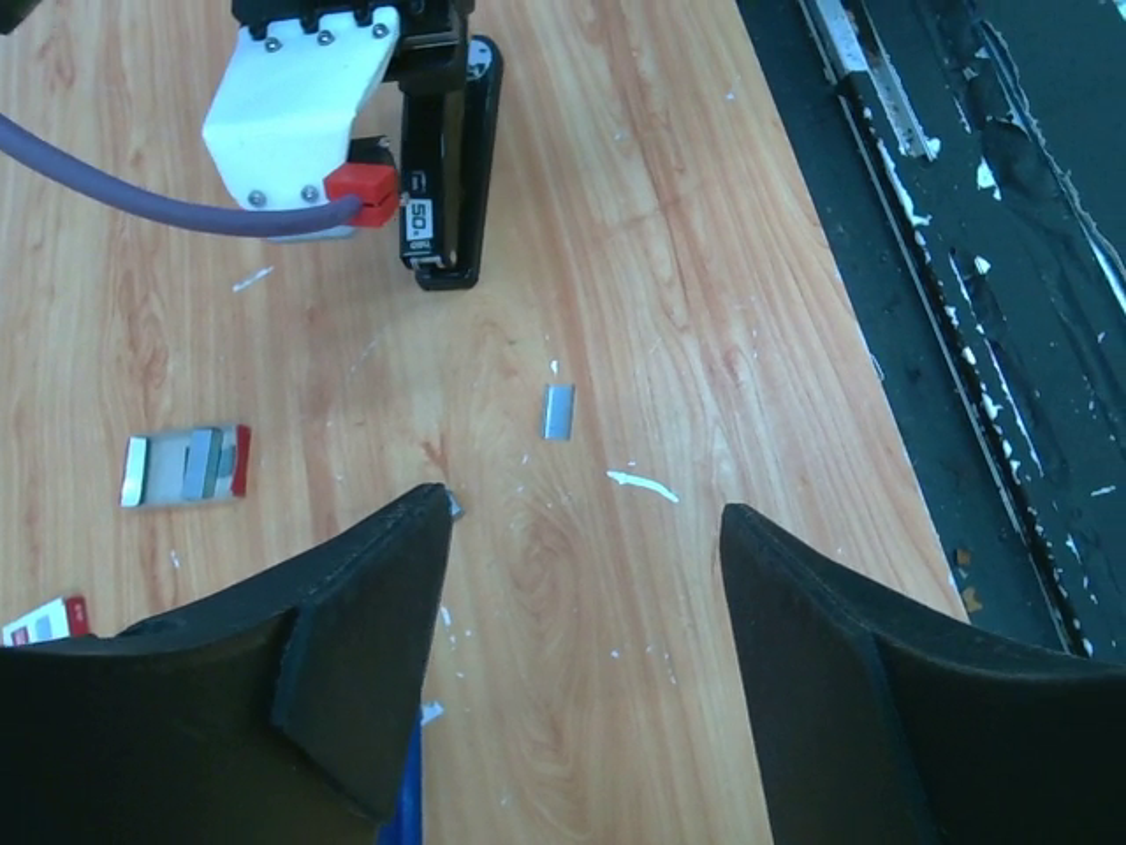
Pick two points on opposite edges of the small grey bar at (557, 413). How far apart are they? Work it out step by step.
Actual size ≈ 2.6 cm
Opposite edges: (556, 439), (560, 385)
Apparent size = √((560 − 556)² + (439 − 385)²) = 54 px
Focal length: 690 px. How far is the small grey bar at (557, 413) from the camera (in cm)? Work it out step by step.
Depth = focal length × actual size / apparent size = 690 × 2.6 / 54 = 33.2 cm
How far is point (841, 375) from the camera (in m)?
0.299
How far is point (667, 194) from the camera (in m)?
0.340
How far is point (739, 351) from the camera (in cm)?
31.2
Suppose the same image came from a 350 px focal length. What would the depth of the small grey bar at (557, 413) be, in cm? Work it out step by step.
Depth = focal length × actual size / apparent size = 350 × 2.6 / 54 = 16.9 cm
